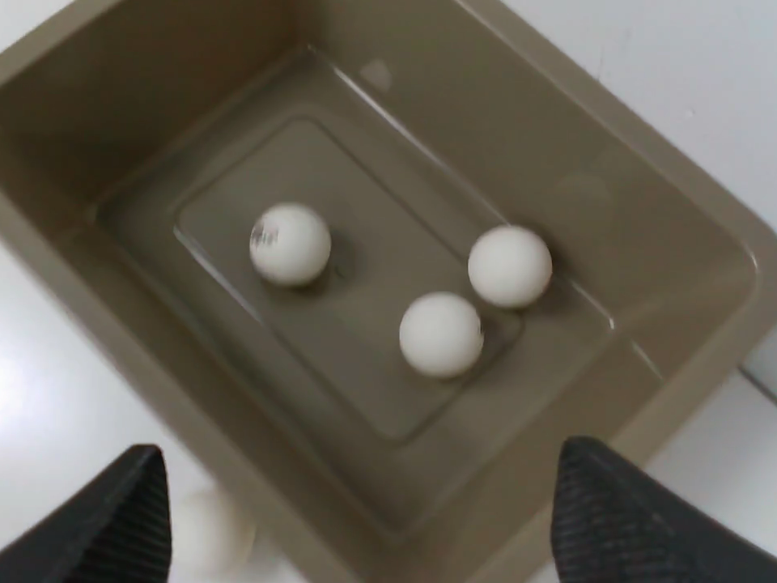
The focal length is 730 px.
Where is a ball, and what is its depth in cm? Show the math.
Position in the image: (440, 325)
Edges: (441, 292), (441, 377)
Size in pixels = 377 − 292 = 85 px
Real size ≈ 4.1 cm
Distance from the camera = focal length × real size ÷ size in pixels = 730 × 4.1 ÷ 85 = 35.2 cm
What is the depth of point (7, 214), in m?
0.292
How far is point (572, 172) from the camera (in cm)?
35.2
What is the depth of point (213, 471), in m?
0.265
